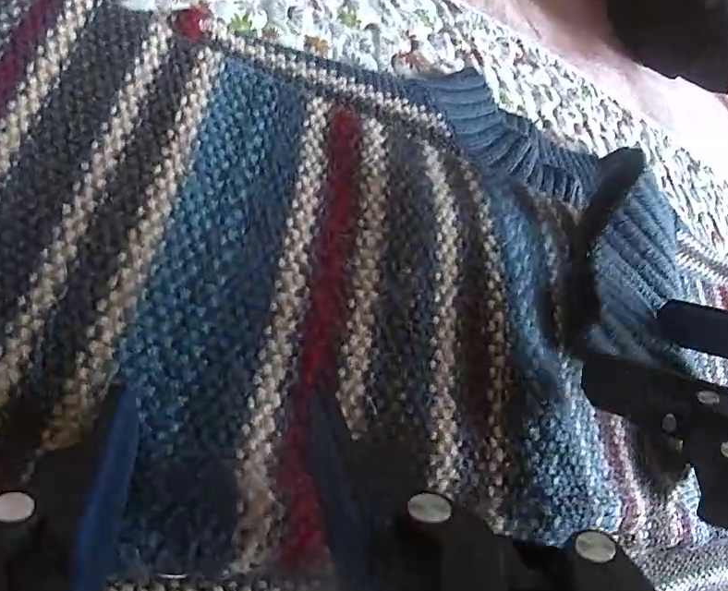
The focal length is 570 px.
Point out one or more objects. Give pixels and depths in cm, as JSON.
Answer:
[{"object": "striped knit sweater", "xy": [179, 233], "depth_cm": 13.9}, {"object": "cuff", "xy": [629, 260], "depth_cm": 22.0}]

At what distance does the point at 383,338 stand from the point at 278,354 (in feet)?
0.103

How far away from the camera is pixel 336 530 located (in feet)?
0.288

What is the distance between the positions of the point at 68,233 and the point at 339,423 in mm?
78

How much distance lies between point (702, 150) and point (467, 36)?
31.1 centimetres

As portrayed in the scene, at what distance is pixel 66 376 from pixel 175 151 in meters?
0.071

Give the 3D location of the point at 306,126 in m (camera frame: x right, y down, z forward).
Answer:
(-0.018, -0.055, 0.179)

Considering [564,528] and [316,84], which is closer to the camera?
[564,528]

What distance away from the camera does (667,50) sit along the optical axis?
17.10 inches

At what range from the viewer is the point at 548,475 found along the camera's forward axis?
0.528 ft

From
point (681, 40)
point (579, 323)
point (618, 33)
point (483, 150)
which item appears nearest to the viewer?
point (579, 323)

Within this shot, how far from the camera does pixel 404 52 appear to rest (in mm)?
264

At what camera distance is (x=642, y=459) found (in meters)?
0.194

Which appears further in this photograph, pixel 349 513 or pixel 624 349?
pixel 624 349

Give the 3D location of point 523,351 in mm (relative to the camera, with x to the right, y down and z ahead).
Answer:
(51, 18, 175)

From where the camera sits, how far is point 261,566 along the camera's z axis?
0.407 ft

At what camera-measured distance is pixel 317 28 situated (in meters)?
0.239

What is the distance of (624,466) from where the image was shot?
0.610ft
